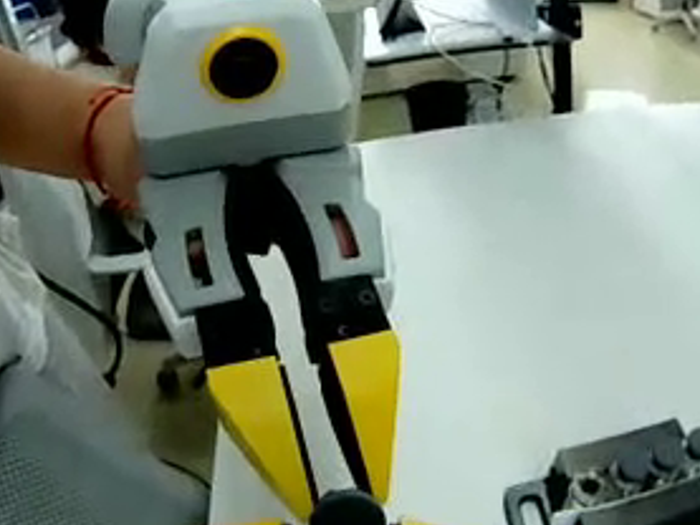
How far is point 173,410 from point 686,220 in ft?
4.020

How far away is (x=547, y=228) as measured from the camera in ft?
1.623

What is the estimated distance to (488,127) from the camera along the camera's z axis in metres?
0.686

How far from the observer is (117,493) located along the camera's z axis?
0.907 ft

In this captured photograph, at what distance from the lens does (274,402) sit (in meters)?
0.139

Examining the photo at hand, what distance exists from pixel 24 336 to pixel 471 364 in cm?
30.1

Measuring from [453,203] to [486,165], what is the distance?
0.090m

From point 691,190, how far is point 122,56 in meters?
0.573

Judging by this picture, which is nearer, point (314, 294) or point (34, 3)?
point (314, 294)

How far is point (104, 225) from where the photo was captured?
38.49 inches

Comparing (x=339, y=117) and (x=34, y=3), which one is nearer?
(x=339, y=117)

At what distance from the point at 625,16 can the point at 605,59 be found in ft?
4.382

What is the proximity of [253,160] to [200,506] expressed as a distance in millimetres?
250

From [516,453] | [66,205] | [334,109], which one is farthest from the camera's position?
[66,205]

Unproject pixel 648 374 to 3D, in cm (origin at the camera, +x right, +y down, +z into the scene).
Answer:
(21.9, 8.1, 34.2)

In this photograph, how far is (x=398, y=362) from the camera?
0.498 ft

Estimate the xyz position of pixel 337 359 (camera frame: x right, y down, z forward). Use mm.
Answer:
(-3, 28, 150)

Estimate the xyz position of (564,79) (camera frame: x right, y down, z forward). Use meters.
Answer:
(0.373, -0.315, 0.835)

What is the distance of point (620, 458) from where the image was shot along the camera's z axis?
238mm

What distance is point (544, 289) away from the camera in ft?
1.416

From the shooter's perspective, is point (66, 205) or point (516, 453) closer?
point (516, 453)

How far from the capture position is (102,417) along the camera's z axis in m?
0.307

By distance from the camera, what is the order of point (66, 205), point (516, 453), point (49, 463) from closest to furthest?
point (49, 463) < point (516, 453) < point (66, 205)
